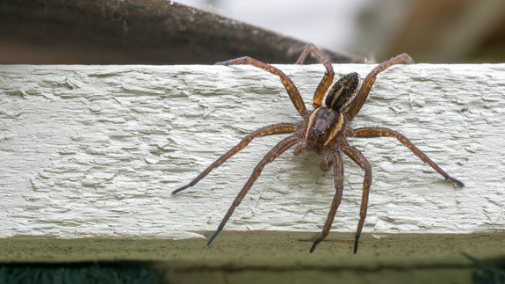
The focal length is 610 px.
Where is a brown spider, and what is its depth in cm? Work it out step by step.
Position in the image: (320, 134)
Opposite edges: (175, 192), (412, 62)
Size in pixels = √((412 − 175)² + (192 − 62)²) = 270 px
Physical size ≈ 5.8 cm
Distance from the camera = focal length × physical size / size in pixels = 610 × 5.8 / 270 = 13.1 cm
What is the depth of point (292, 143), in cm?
12.9
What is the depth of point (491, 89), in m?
0.126
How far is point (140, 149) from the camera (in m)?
0.122
